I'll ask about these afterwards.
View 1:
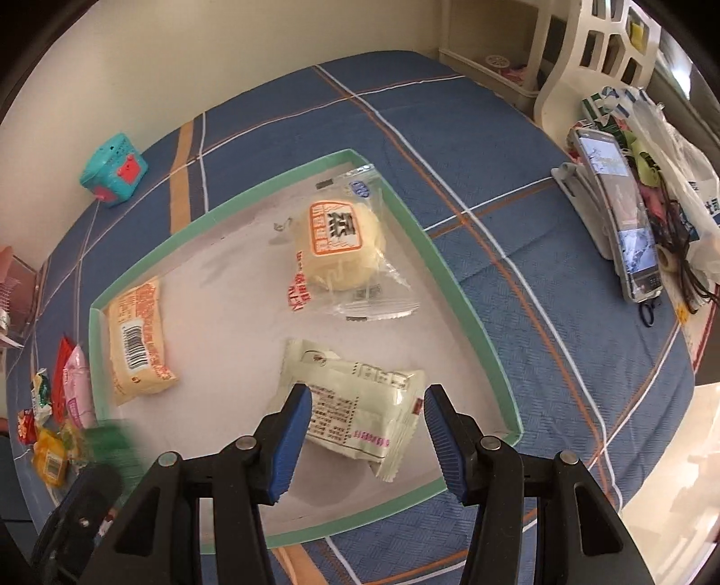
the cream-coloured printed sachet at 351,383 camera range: 14.8 cm
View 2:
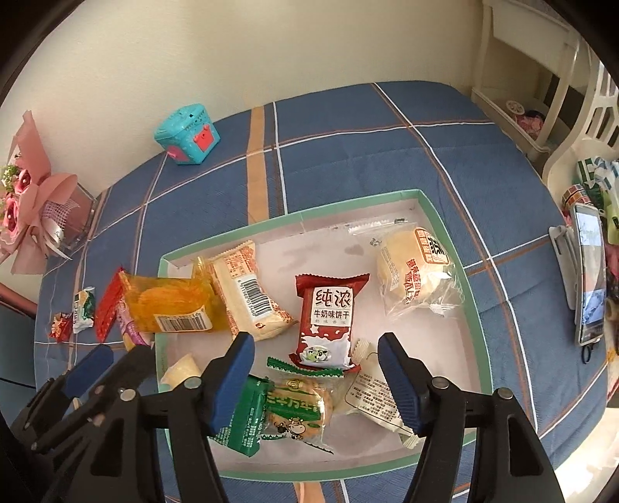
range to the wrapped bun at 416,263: 15.5 cm
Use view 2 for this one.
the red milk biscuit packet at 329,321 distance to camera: 18.2 cm
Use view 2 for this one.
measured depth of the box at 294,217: 22.7 cm
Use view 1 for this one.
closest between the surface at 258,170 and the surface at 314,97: The surface at 258,170
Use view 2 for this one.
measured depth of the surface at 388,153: 26.9 cm
